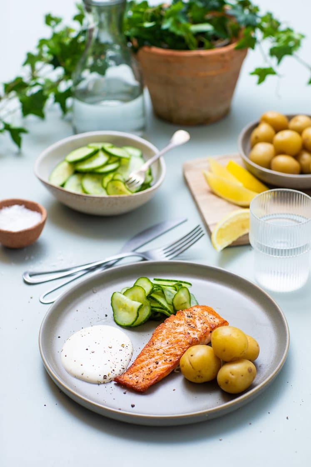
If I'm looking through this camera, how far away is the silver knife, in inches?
43.1 in.

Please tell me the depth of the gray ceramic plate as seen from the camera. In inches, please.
35.1 in.

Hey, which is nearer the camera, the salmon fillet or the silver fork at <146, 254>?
The salmon fillet.

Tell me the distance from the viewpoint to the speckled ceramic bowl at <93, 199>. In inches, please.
43.5 in.

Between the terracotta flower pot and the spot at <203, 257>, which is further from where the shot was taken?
The terracotta flower pot.

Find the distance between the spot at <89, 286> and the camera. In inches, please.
39.6 in.

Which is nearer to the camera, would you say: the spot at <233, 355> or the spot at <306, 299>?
The spot at <233, 355>.

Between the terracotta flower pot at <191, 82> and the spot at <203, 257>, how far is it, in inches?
12.4 in.

